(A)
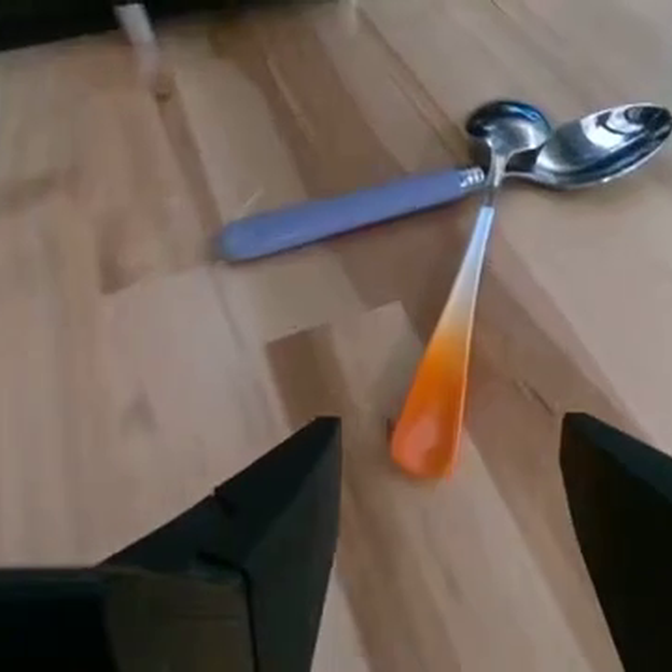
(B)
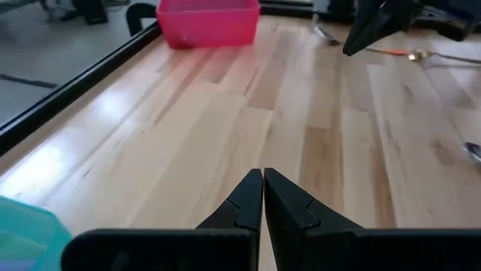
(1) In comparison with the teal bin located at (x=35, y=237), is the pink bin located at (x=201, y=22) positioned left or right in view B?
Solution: right
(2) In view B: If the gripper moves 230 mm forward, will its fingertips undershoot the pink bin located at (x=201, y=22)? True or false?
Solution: true
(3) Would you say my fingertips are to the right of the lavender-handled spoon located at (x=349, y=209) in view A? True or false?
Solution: true
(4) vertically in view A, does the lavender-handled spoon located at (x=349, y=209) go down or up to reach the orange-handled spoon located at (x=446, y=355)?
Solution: down
